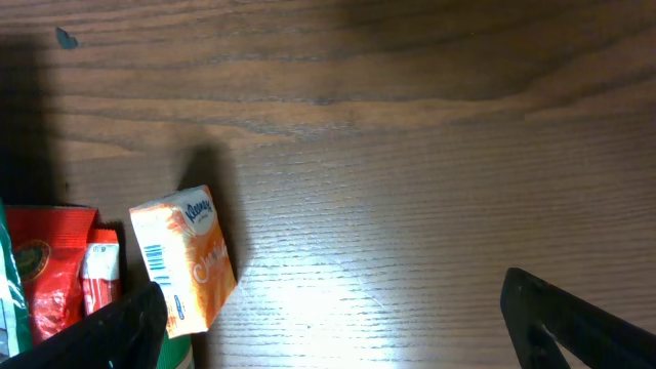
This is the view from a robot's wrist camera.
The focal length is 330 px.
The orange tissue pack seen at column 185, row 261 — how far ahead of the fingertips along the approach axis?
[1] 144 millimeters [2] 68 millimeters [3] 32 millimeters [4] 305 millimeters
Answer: [2]
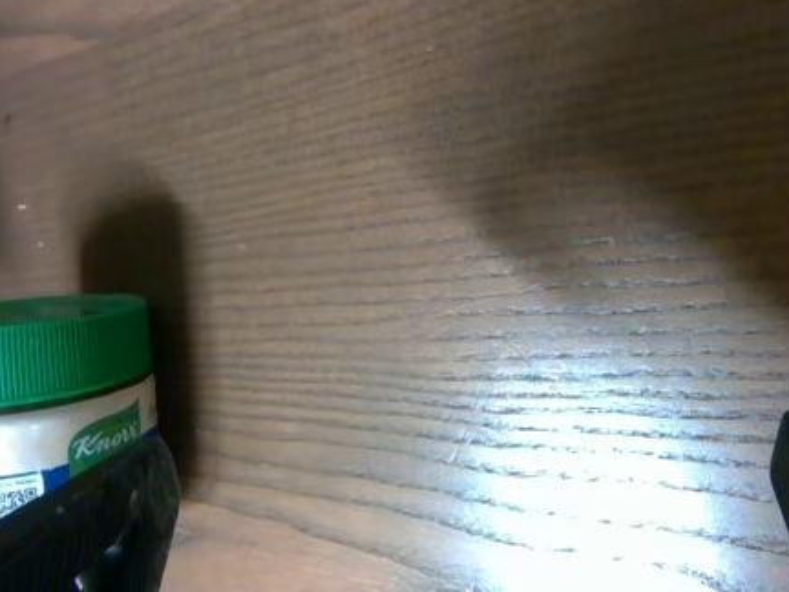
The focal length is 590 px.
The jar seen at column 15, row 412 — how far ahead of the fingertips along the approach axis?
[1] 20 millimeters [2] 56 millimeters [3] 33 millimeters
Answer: [2]
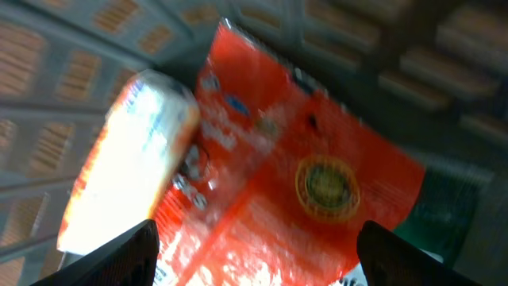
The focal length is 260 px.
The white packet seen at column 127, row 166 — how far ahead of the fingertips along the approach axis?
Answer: 13 millimeters.
